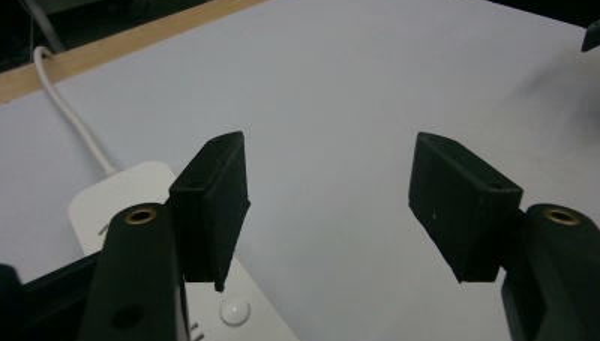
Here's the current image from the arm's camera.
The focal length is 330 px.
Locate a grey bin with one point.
I'd need a view that shows the grey bin, and this one doesn't.
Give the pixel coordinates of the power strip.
x=129, y=196
